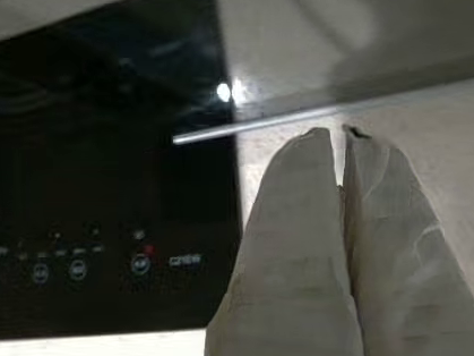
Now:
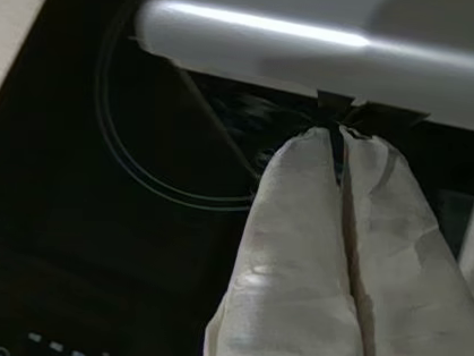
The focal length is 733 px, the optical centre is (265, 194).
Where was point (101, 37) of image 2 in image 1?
out of view
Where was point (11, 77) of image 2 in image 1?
out of view
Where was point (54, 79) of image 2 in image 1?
out of view
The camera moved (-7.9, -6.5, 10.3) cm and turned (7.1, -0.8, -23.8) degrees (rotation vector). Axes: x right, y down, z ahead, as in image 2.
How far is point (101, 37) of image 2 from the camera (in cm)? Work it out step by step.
In image 1: out of view, so can't triangulate
Estimated depth ≈ 45.2 cm
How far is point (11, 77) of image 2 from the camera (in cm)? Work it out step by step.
In image 1: out of view, so can't triangulate
Estimated depth ≈ 46.2 cm
